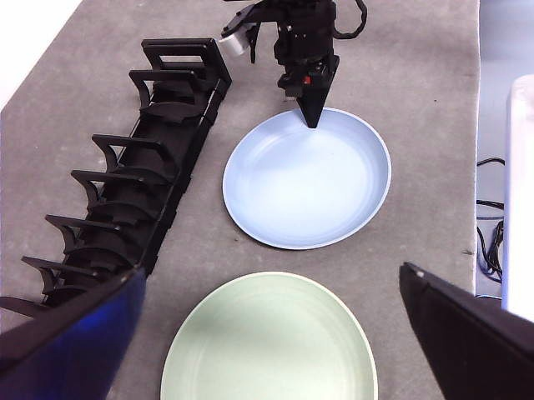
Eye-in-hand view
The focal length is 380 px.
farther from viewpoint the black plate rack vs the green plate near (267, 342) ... black plate rack
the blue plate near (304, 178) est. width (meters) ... 0.20
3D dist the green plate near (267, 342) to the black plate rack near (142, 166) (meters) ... 0.29
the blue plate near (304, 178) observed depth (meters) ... 0.47
